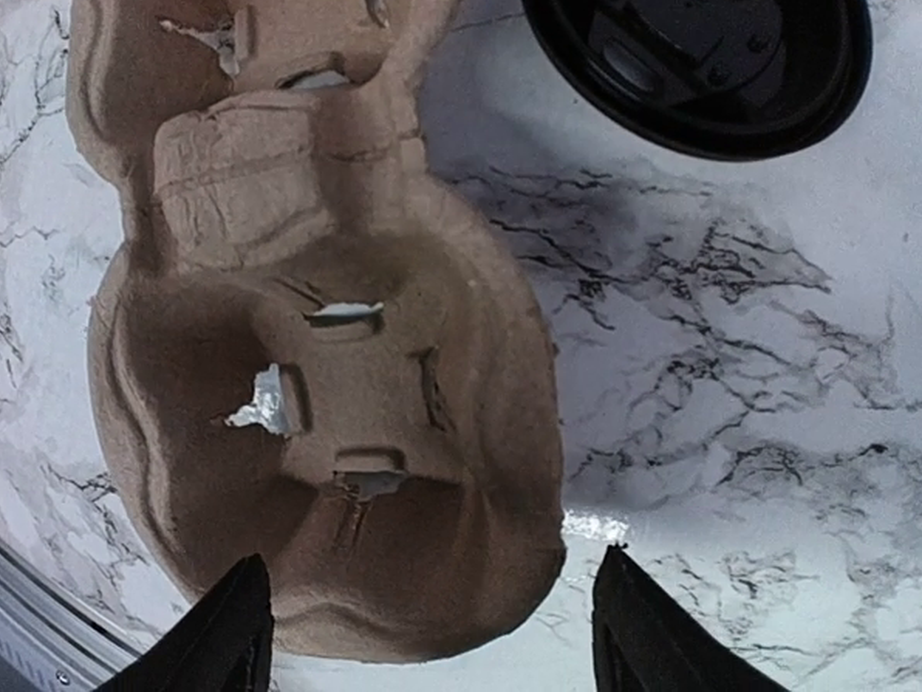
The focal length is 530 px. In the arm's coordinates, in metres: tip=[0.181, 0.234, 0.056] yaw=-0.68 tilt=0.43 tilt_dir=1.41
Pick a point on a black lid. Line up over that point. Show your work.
Black lid: at (723, 53)
Where the gripper would land: (451, 537)
Offset right in the picture ≈ 0.068 m
Offset up in the picture ≈ 0.114 m
Picture right, in the arm's axes = (cos(yaw), sin(yaw)) = (cos(-0.68), sin(-0.68)) = (0.778, -0.629)
Picture up, in the arm's axes = (-sin(yaw), cos(yaw)) = (0.629, 0.778)
Move = offset right × picture right + offset up × picture up = 0.068 × (0.778, -0.629) + 0.114 × (0.629, 0.778) = (0.125, 0.046) m
Goal = tip + move = (0.181, 0.234) + (0.125, 0.046) = (0.306, 0.280) m
Distance to move = √(0.125² + 0.046²) = 0.133 m
Lined up to begin with (within 0.02 m)? 0.133 ≥ 0.02, so no
